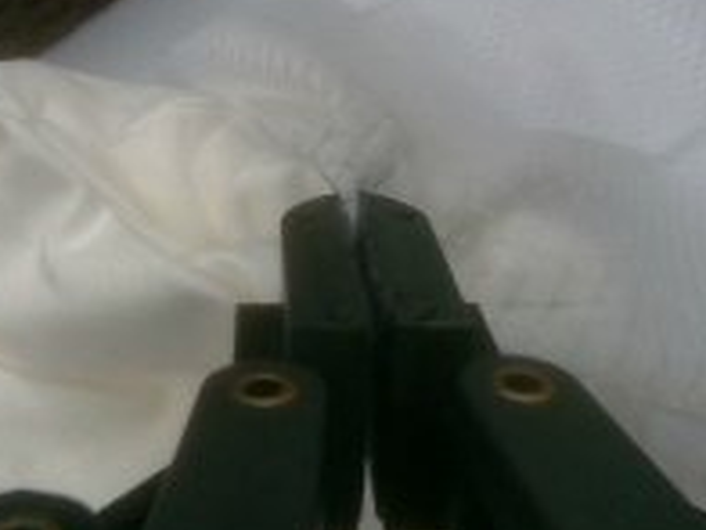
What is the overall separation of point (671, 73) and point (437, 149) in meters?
0.10

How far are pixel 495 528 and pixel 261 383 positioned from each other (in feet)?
0.08

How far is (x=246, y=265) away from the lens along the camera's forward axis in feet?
0.48

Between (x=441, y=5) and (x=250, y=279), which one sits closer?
(x=250, y=279)

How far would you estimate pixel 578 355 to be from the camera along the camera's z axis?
0.23m

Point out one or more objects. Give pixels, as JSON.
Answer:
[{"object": "mesh bag", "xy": [668, 167]}]

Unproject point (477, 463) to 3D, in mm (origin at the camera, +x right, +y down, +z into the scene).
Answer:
(10, 16, 68)

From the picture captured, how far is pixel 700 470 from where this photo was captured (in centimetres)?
22.0

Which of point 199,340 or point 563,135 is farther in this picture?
point 563,135

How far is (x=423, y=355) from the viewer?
0.08 m

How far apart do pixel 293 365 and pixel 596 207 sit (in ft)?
0.69

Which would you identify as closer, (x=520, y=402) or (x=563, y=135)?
(x=520, y=402)

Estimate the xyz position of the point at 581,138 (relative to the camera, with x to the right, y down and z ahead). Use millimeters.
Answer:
(80, -45, 284)

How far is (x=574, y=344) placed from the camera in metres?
0.23

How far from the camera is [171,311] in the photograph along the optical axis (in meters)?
0.14

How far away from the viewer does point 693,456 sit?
0.22m

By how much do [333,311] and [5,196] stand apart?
4.04 inches

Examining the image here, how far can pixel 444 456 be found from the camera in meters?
0.08
